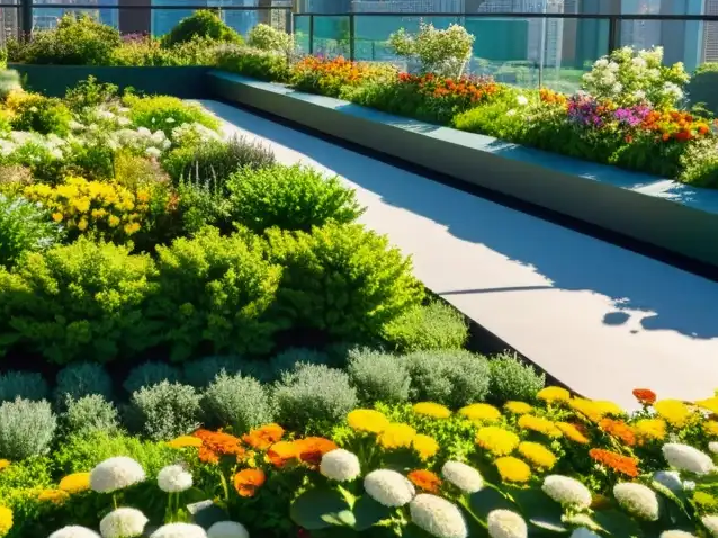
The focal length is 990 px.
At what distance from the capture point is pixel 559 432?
265 centimetres

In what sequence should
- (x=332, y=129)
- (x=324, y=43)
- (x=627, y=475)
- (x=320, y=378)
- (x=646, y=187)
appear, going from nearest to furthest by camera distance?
1. (x=627, y=475)
2. (x=320, y=378)
3. (x=646, y=187)
4. (x=332, y=129)
5. (x=324, y=43)

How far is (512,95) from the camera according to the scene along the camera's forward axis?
9032 mm

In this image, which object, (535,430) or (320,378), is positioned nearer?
(535,430)

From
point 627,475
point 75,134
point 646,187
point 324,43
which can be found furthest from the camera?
point 324,43

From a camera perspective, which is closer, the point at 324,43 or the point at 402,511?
the point at 402,511

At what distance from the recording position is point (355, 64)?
12.7 metres

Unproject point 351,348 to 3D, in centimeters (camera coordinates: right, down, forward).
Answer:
(-3, 30, 374)

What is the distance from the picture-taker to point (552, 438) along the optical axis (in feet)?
8.89

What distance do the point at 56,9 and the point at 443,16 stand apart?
994 centimetres

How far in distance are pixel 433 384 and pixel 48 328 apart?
1399 millimetres

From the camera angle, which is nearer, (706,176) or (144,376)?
(144,376)

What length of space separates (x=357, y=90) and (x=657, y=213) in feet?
19.7

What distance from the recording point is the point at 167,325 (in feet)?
12.2

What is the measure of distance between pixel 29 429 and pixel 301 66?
437 inches

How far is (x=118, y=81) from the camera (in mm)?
15596

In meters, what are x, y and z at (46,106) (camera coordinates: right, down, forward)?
(-3.08, -1.60, 9.45)

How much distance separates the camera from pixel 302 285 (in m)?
3.93

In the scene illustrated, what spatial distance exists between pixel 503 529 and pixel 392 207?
5058mm

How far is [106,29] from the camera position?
17.1 m

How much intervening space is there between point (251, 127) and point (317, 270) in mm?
7923

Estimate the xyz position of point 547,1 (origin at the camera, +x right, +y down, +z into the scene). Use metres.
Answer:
(1.94, -2.75, 10.17)

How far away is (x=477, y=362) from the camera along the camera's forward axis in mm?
3539
